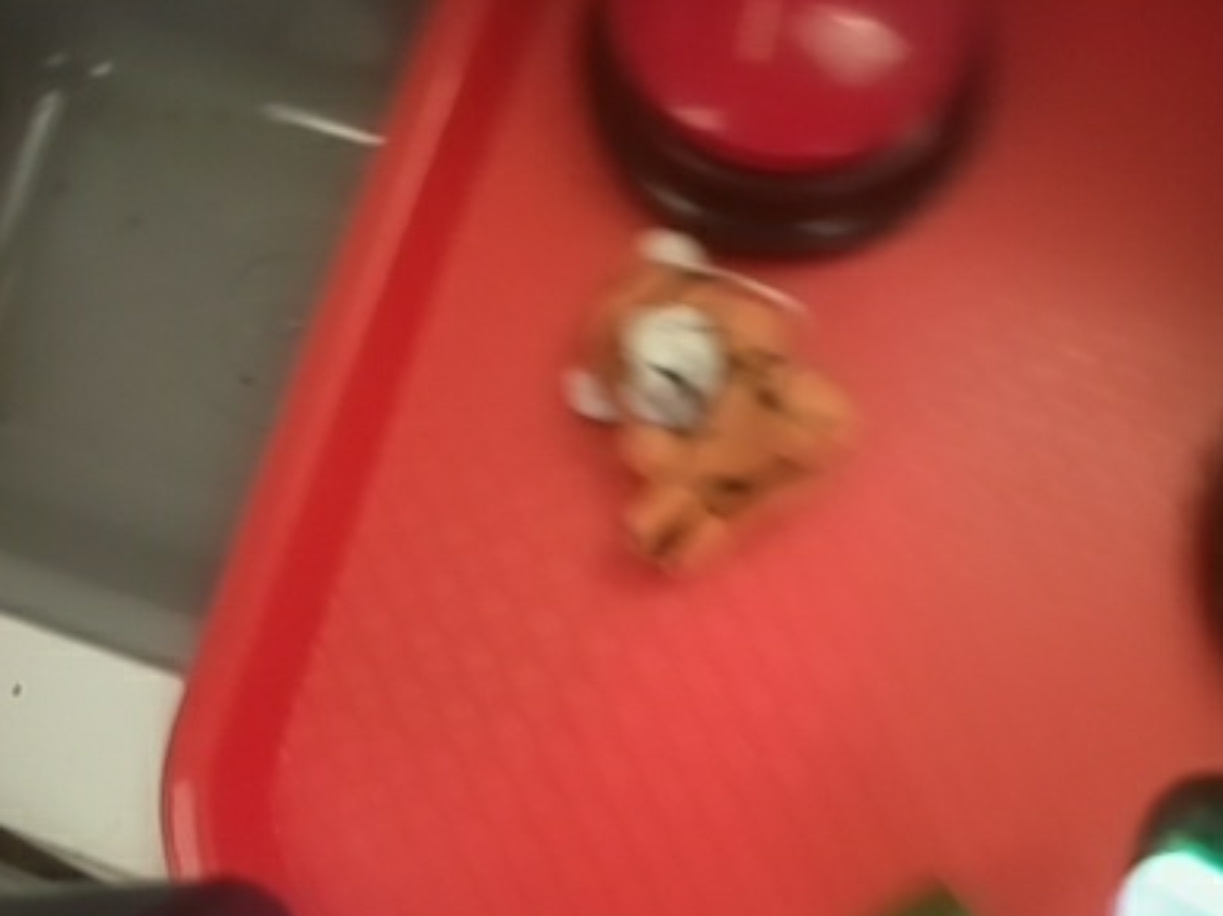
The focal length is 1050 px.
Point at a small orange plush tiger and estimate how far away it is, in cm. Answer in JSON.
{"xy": [689, 362], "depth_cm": 22.0}
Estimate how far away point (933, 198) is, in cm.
23.9
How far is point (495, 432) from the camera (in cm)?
23.8
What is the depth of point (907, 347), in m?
0.239
